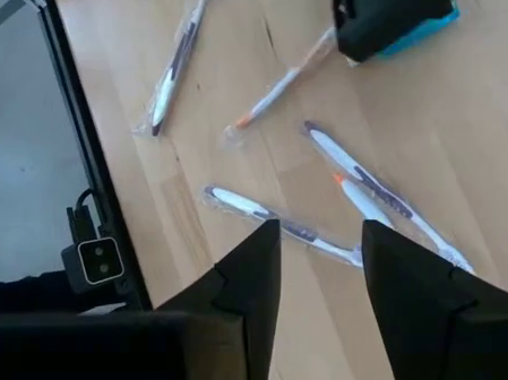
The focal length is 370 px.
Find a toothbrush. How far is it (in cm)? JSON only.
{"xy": [329, 147], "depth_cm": 31.8}
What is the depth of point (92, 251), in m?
0.363
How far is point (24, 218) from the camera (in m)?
1.642
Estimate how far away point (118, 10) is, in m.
0.403
